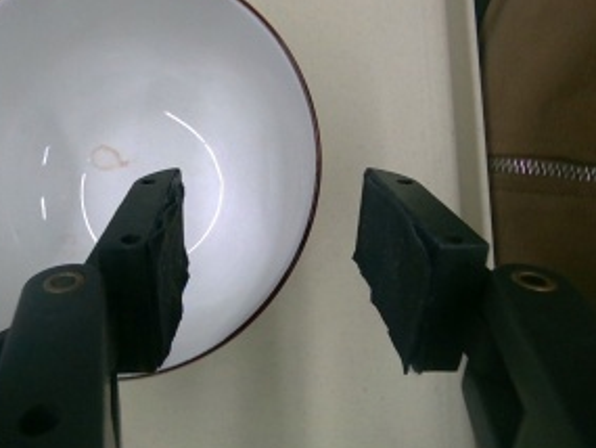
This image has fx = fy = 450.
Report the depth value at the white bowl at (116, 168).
approx. 176 millimetres

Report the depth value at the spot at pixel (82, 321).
approx. 61 millimetres

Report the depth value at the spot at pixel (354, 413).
approx. 178 millimetres

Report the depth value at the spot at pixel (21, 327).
approx. 59 millimetres

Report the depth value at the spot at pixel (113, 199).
approx. 175 millimetres

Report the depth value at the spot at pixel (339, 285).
approx. 181 millimetres

